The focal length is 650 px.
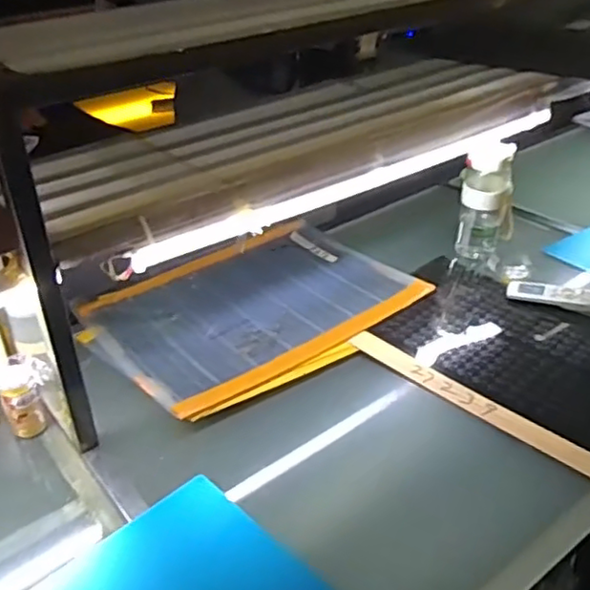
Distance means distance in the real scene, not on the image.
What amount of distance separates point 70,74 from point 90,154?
0.31 metres

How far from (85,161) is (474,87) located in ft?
2.56

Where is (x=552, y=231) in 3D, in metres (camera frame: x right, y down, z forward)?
(0.586, -0.144, 1.534)

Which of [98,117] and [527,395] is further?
[98,117]

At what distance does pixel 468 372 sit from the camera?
1.07 meters

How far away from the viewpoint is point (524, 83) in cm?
134.4

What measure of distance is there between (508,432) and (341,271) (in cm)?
49.5

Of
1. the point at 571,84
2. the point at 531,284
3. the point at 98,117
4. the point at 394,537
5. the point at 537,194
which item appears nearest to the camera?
the point at 394,537

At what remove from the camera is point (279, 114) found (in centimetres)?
119.2

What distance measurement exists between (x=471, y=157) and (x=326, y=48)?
150.2cm

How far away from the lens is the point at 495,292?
4.194 ft

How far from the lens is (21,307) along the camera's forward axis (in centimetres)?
100.6

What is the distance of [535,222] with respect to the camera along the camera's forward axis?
1557 millimetres

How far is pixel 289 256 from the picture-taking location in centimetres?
138.4

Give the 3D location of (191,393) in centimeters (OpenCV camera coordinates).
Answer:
(-16.5, 15.7, 101.4)

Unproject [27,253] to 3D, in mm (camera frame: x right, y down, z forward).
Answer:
(-313, -49, 738)

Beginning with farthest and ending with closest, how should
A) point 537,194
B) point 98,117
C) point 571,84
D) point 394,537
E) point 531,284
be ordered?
1. point 98,117
2. point 537,194
3. point 571,84
4. point 531,284
5. point 394,537

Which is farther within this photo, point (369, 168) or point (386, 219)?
point (386, 219)

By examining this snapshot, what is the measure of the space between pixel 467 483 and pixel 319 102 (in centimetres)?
73.8

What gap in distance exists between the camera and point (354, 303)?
4.019ft

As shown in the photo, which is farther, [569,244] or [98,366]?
[569,244]

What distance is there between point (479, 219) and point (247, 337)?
22.72 inches

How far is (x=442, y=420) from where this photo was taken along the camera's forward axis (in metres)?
1.00
